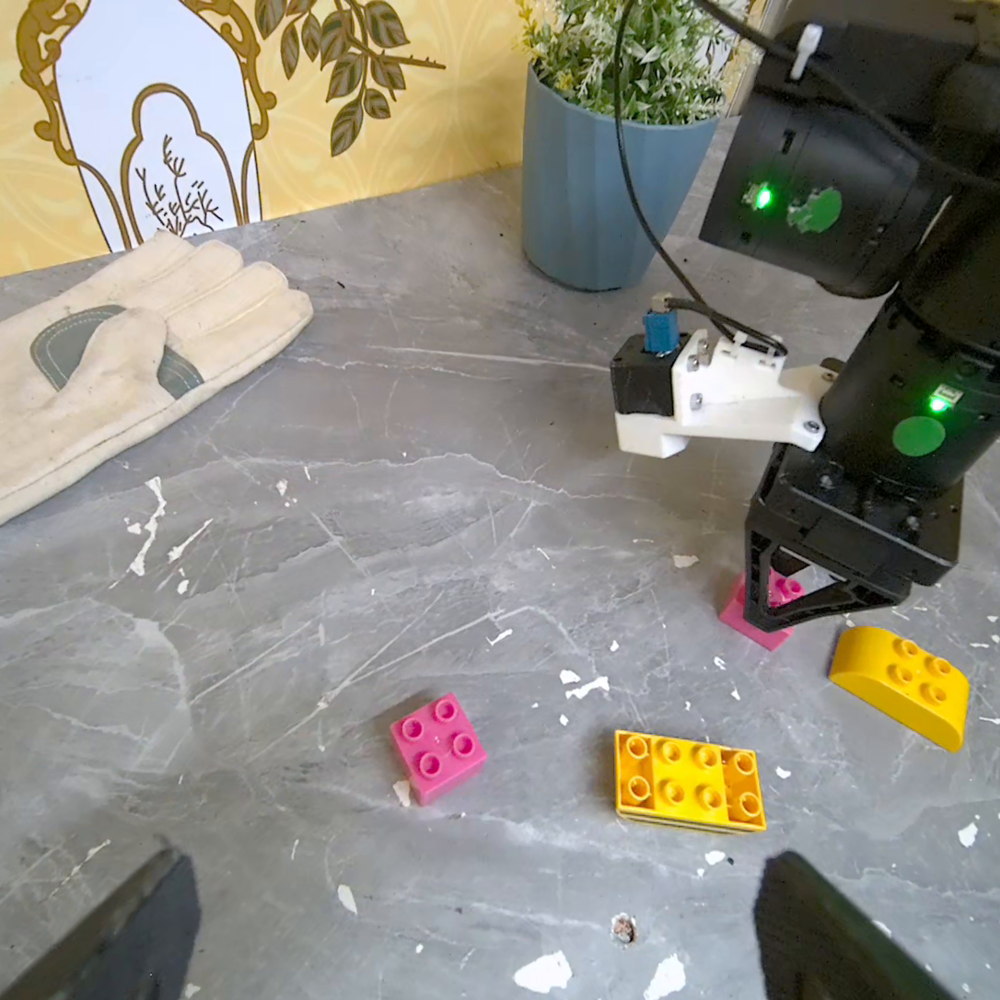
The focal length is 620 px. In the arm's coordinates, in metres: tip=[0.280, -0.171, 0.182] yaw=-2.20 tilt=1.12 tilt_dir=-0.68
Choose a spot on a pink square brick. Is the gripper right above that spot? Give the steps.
Pink square brick: pixel (436, 747)
Going straight down, the gripper lands at: (418, 973)
Error right in the picture ~ 0.003 m
Error up in the picture ~ 0.074 m
Picture right, in the arm's axes = (cos(yaw), sin(yaw)) = (cos(-2.20), sin(-2.20)) = (-0.589, -0.808)
Picture up, in the arm's axes = (-sin(yaw), cos(yaw)) = (0.808, -0.589)
Move = error right * picture right + error up * picture up = 0.003 * (-0.589, -0.808) + 0.074 * (0.808, -0.589) = (0.058, -0.046) m
Goal = tip + move = (0.280, -0.171) + (0.058, -0.046) = (0.338, -0.217) m
Length of the move = sqrt(0.058**2 + (-0.046)**2) = 0.074 m
Lined up (within 0.02 m)? 0.074 >= 0.02, so no
